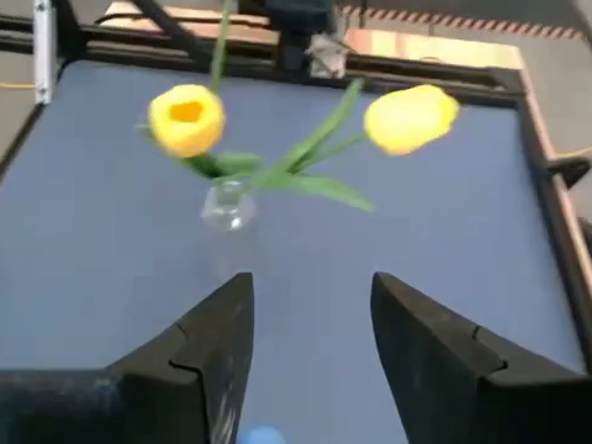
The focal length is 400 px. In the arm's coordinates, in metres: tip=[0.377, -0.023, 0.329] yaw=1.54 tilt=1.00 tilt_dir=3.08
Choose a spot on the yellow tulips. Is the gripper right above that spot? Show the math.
Yellow tulips: at (185, 120)
Where the gripper would land: below the image
Gap right in the image ≈ -0.052 m
Gap up in the image ≈ 0.097 m
Image right, in the arm's axes = (cos(yaw), sin(yaw)) = (cos(1.54), sin(1.54)) = (0.031, 1.000)
Image up, in the arm's axes = (-sin(yaw), cos(yaw)) = (-1.000, 0.031)
Move = gap right × image right + gap up × image up = -0.052 × (0.031, 1.000) + 0.097 × (-1.000, 0.031) = (-0.099, -0.049) m
Goal = tip + move = (0.377, -0.023) + (-0.099, -0.049) = (0.278, -0.072) m
Distance to move = √((-0.099)² + (-0.049)²) = 0.110 m
Lined up (within 0.02 m)? 0.110 ≥ 0.02, so no
